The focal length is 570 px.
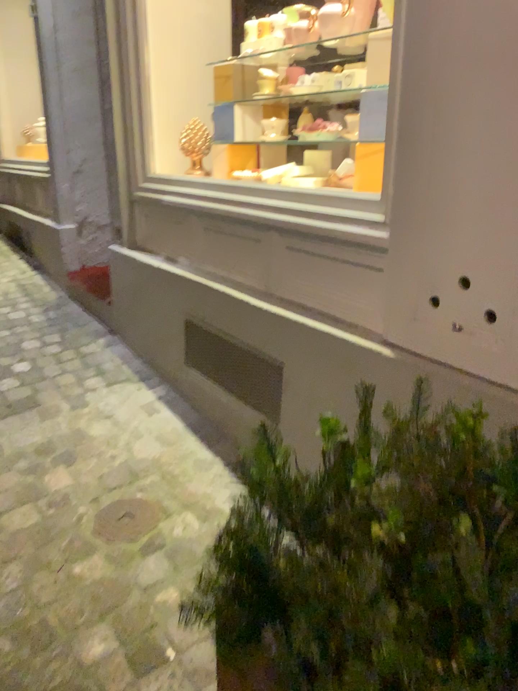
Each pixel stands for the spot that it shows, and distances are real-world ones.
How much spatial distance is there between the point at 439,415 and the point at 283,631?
1.49 feet

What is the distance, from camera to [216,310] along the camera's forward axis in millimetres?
2051

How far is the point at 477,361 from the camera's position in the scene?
4.04 ft

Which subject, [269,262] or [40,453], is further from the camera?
[40,453]

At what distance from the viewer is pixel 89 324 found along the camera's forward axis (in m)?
3.05

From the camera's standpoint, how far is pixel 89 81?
328 cm

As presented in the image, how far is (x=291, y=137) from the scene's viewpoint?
228cm

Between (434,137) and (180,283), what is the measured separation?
1.22 meters

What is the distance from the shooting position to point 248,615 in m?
0.82

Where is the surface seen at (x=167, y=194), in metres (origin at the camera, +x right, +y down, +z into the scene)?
(-0.37, -0.58, 2.32)

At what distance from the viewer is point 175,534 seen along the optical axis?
169cm

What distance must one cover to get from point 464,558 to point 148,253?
214 centimetres

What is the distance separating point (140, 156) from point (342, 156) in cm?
104

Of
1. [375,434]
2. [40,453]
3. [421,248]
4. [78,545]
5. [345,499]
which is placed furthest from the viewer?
[40,453]

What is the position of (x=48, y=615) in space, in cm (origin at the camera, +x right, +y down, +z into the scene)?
(-53, 70, 144)

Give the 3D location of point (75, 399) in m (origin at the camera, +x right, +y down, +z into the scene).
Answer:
(-0.75, 0.25, 2.37)

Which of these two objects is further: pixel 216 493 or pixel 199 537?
pixel 216 493

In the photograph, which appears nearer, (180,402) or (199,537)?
(199,537)

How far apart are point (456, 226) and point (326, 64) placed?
1015 millimetres

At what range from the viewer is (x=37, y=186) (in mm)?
4062

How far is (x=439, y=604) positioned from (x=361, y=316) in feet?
2.94

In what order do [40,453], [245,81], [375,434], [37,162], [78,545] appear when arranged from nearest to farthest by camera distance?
[375,434], [78,545], [40,453], [245,81], [37,162]

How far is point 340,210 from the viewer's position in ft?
5.11
